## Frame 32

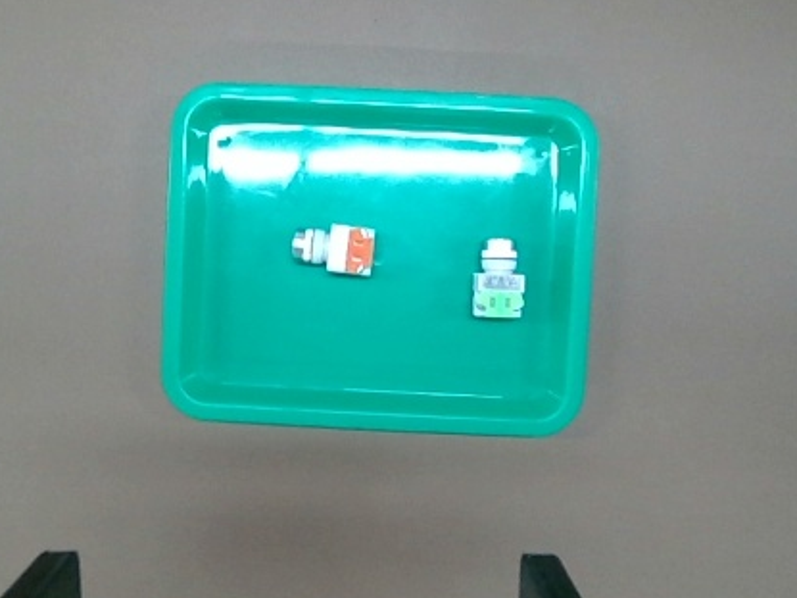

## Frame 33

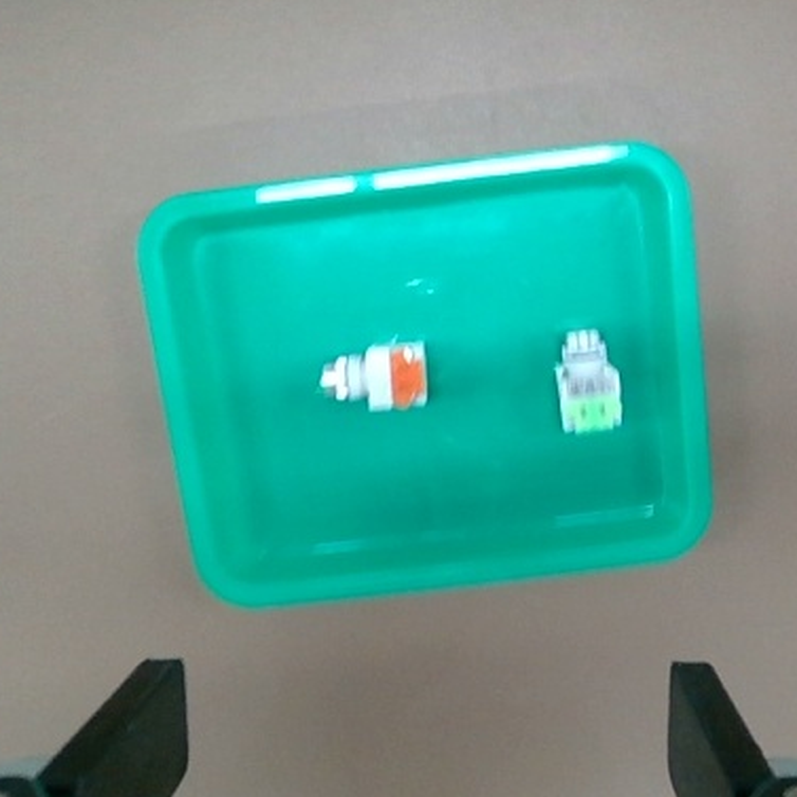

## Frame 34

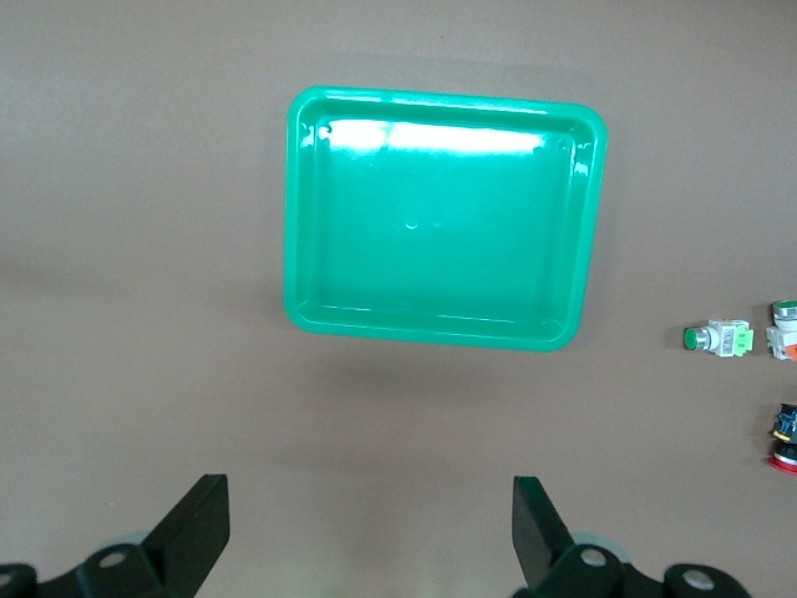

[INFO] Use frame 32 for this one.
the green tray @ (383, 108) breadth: 33.4 centimetres.
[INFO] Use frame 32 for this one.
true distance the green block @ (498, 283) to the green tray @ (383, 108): 16.4 centimetres.
